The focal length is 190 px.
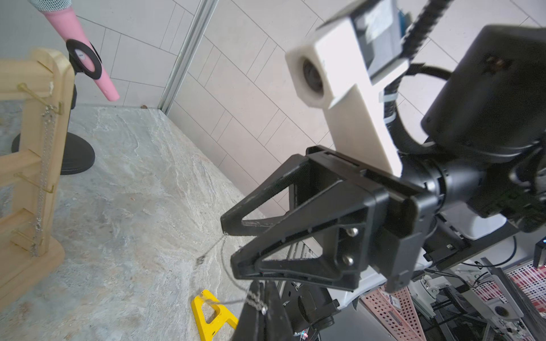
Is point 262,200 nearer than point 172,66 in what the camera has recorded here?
Yes

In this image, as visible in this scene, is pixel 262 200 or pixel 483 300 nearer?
pixel 262 200

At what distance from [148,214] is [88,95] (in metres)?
0.381

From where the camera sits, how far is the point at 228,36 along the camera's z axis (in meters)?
0.616

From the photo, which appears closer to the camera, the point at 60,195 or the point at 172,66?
the point at 60,195

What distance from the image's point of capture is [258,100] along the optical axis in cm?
64.7

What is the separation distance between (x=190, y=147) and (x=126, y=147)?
210 mm

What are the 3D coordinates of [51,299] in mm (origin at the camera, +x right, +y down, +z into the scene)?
(-289, 153, 257)

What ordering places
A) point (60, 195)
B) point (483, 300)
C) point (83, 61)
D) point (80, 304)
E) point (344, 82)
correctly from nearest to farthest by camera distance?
point (344, 82), point (80, 304), point (83, 61), point (60, 195), point (483, 300)

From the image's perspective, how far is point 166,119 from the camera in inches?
27.75

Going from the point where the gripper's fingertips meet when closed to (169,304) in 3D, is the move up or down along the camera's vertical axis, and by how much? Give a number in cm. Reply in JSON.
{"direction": "down", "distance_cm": 15.8}

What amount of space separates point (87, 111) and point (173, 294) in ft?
1.628

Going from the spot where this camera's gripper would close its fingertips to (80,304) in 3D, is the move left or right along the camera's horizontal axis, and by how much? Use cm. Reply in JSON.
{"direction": "left", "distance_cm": 26.4}

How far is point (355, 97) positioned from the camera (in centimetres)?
10.8

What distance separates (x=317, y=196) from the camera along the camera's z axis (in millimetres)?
122

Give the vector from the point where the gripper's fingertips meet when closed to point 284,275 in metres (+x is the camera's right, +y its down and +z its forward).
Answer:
(0.013, 0.011, 0.034)

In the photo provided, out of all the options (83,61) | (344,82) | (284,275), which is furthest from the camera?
(83,61)

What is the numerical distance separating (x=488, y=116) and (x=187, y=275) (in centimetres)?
46.3

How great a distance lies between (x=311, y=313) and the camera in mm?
410

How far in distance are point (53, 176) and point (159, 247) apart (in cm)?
23.8

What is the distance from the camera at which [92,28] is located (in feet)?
1.437

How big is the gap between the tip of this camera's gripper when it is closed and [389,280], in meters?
0.087

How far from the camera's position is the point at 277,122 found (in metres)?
0.649

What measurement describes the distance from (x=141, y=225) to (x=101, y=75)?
0.267 m

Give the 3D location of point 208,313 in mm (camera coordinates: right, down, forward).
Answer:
(-109, 242, 368)

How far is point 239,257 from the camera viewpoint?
0.112m

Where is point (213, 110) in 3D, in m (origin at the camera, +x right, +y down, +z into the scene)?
(-0.194, -0.236, 0.711)
